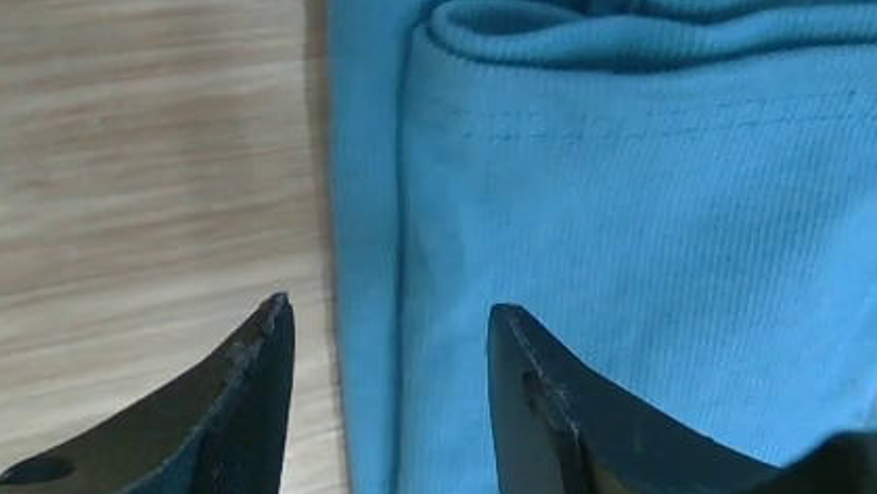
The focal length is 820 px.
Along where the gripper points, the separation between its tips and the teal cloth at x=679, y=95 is 1.1 in.
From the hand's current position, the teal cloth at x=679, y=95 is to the right.
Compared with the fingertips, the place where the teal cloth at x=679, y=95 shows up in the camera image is higher.
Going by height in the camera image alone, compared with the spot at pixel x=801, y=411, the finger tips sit higher.
